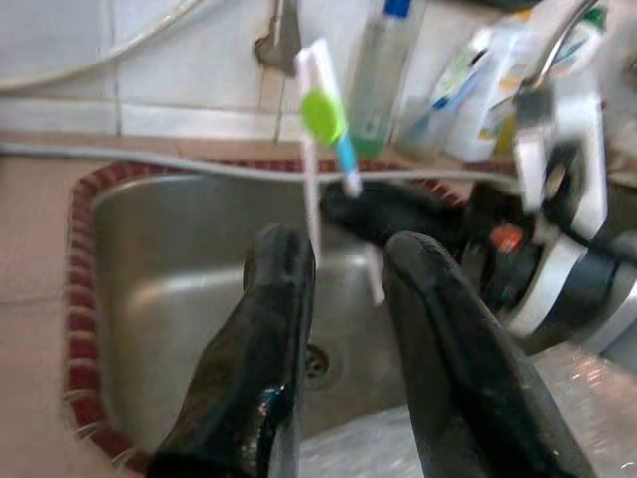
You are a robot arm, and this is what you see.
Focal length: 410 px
does the camera sit more than 800 mm from pixel (58, 76)
(yes/no) Answer: no
does pixel (381, 89) sit closer to the lens than pixel (434, 89) does
(yes/no) Answer: yes
Which would the camera see as farther away: pixel (103, 396) or pixel (137, 369)? Answer: pixel (137, 369)
What's the depth of pixel (457, 79) in this frame? Answer: ~548 mm
Estimate depth: pixel (63, 97). Answer: ~399 mm
What's the distance between pixel (63, 97) and pixel (457, 79)? Answer: ~476 mm
